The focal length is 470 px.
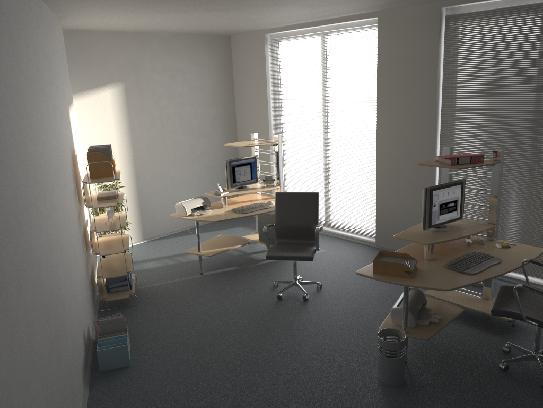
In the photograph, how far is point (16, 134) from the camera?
246 cm

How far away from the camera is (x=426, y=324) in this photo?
149 inches

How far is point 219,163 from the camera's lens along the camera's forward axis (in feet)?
25.8

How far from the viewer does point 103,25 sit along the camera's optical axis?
5694 mm

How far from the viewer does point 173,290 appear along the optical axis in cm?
535

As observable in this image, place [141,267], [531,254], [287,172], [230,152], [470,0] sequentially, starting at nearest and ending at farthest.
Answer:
1. [531,254]
2. [470,0]
3. [141,267]
4. [287,172]
5. [230,152]

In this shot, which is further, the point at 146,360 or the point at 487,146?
the point at 487,146

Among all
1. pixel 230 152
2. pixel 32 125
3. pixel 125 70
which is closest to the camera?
pixel 32 125

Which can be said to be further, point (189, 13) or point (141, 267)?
point (141, 267)

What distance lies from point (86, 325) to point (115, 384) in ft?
2.35

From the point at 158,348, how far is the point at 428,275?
7.90ft

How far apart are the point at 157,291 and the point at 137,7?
2995 mm

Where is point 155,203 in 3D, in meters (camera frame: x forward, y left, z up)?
(7.13, 1.76, 0.00)

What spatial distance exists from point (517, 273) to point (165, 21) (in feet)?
16.3

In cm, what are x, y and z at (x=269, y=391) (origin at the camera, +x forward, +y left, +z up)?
(354, 1, -141)

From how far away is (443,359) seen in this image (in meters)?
3.82

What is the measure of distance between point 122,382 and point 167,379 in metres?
0.36

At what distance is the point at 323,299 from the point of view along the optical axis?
195 inches

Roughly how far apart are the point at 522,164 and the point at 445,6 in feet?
6.16

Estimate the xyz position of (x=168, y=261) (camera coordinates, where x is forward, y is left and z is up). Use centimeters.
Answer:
(624, 136, -76)

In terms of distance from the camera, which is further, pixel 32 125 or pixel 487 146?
pixel 487 146

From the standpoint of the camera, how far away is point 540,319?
335cm

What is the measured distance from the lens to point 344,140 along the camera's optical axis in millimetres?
6484
